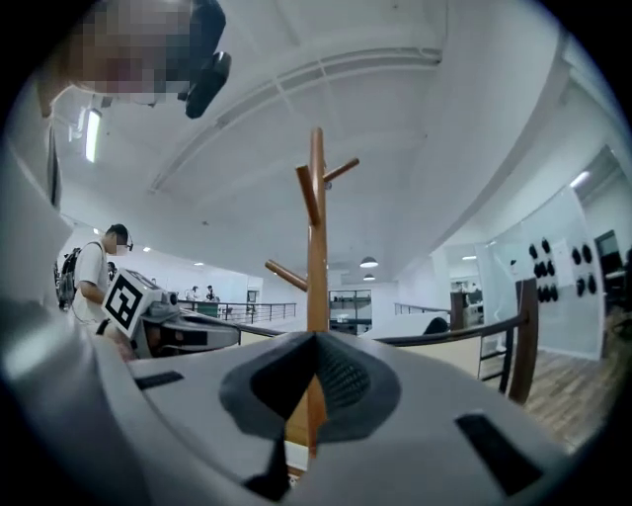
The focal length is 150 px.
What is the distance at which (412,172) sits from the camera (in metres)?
2.456

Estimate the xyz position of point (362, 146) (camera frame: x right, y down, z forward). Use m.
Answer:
(0.749, -1.784, 2.098)

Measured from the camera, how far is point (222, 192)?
116.28 inches

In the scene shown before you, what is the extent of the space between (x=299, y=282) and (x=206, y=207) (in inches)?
176.65

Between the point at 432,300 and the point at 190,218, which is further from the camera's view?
the point at 190,218

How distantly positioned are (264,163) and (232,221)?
2351 millimetres

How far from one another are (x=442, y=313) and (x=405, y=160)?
2717mm

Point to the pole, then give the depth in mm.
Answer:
[316, 226], 254 mm

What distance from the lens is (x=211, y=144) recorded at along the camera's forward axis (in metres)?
1.873

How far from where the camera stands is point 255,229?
176.49 inches

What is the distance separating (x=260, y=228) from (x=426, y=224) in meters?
4.340

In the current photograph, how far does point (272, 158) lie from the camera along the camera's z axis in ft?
7.597

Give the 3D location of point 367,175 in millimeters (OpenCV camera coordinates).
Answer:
(989, -1561, 2655)

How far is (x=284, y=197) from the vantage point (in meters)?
3.227

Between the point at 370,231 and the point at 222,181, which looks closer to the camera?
the point at 222,181

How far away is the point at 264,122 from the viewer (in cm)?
168.7

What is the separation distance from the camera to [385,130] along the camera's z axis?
1798 millimetres

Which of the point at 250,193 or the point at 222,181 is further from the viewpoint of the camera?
the point at 250,193
